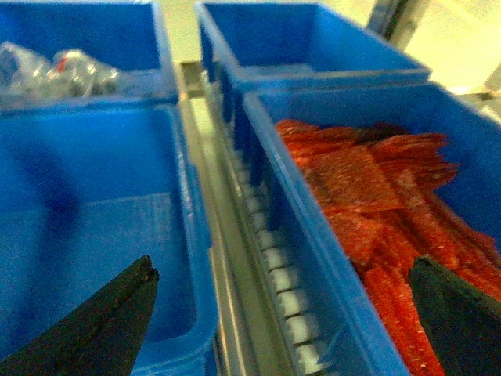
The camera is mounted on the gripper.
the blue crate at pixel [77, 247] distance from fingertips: 43.0 centimeters
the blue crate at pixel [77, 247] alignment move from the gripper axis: 26.5 centimeters to the left and 21.7 centimeters down
